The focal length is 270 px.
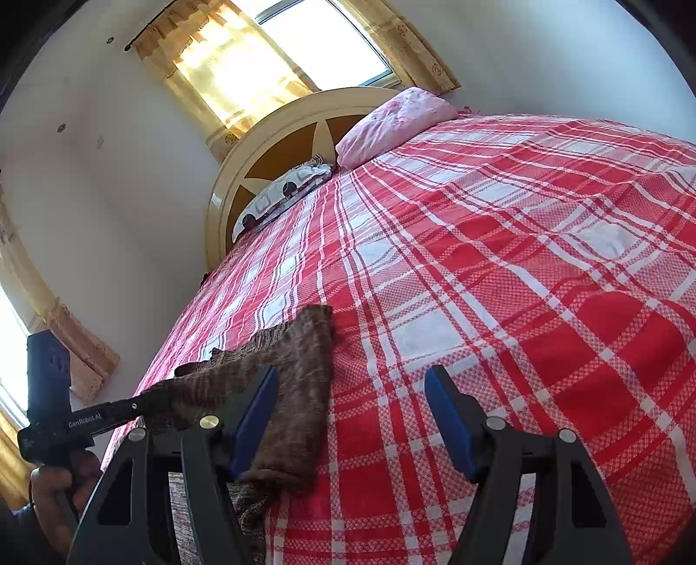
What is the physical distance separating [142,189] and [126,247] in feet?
1.656

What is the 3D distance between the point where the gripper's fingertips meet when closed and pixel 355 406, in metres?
0.049

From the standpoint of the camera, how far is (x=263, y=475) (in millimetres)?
131

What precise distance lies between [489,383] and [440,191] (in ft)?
0.959

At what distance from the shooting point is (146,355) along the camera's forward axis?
4.671ft

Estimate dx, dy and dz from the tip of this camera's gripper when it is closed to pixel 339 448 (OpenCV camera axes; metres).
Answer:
(-0.008, 0.056, 0.017)

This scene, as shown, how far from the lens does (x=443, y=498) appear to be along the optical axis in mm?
91

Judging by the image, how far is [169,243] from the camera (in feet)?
5.724

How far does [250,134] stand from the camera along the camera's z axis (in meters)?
1.322

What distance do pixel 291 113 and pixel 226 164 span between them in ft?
1.727

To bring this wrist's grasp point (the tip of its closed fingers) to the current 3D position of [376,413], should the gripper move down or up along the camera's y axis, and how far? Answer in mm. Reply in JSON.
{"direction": "down", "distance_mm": 33}

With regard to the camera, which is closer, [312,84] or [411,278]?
[411,278]

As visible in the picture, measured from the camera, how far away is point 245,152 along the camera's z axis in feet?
4.556

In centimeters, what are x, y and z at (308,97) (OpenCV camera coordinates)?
(-24.8, -117.3, 121.4)

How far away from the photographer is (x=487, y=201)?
257 mm

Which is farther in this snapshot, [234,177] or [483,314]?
[234,177]

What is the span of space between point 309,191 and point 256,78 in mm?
921

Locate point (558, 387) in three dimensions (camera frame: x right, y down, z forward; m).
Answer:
(0.100, 0.043, 0.094)

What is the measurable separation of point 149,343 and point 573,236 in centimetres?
213.3

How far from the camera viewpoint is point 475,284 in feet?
0.593

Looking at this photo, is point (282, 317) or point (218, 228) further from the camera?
point (218, 228)

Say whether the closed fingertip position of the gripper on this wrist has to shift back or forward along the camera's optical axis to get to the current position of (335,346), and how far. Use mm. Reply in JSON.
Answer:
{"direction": "forward", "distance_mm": 98}

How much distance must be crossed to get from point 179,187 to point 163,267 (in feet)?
2.361

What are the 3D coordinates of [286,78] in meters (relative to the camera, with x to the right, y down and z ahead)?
(-0.393, -1.340, 1.171)

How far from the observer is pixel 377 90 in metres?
1.186

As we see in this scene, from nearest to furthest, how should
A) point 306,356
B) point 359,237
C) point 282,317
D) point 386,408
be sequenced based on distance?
point 386,408
point 306,356
point 282,317
point 359,237

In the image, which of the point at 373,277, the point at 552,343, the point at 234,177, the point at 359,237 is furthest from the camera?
the point at 234,177
